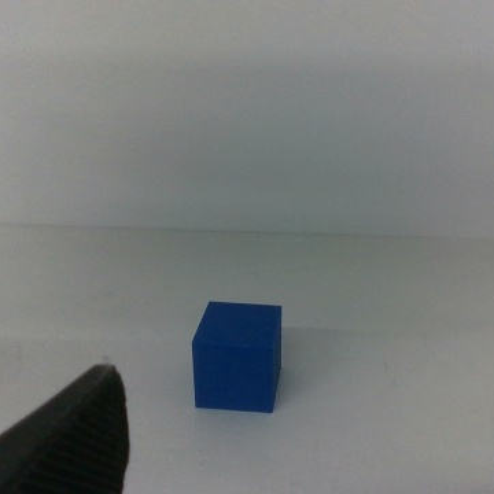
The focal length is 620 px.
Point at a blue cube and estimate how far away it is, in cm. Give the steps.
Location: (236, 358)
Opposite edges: (233, 409), (239, 304)
Size in the image = √((239 − 233)² + (409 − 304)²) = 105 px
Real size ≈ 6.8 cm
Depth = focal length × real size / size in the image = 620 × 6.8 / 105 = 40.2 cm
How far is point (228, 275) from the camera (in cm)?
57.2
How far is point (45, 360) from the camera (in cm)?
44.6
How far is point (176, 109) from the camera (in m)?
0.61
